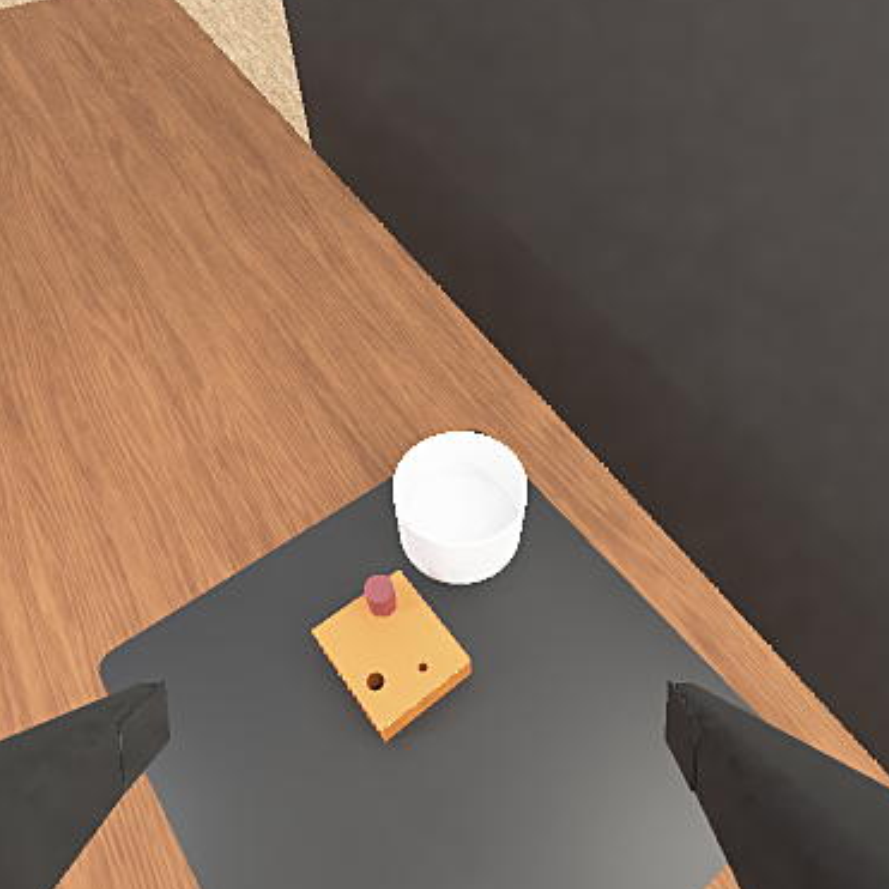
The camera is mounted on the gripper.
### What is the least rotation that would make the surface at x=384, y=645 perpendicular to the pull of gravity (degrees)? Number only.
0

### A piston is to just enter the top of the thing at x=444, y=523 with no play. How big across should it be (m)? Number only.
0.107

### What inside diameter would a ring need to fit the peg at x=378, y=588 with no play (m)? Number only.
0.022

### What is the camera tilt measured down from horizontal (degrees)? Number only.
55

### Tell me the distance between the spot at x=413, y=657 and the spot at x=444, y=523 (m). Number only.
0.136

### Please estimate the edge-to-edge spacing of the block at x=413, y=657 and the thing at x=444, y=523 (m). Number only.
0.021

